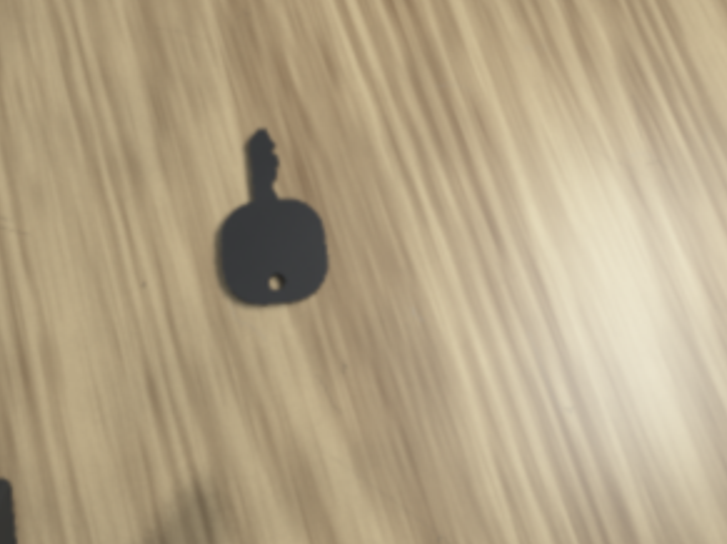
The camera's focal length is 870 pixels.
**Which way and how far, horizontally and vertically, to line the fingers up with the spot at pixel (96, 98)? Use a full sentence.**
The in-plane displacement between the gripper axis and the spot at pixel (96, 98) amounts to 55 mm left and 16 mm up.

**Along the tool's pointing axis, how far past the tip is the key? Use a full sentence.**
Along where the gripper points, the separation between its tips and the key is 132 mm.

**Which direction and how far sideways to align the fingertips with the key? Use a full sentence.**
The horizontal offset in the image from the tool tip to the key is 9 mm left.

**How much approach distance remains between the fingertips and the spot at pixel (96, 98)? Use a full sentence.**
The spot at pixel (96, 98) lies ahead of the gripper tips, along the gripper axis, by 155 mm.

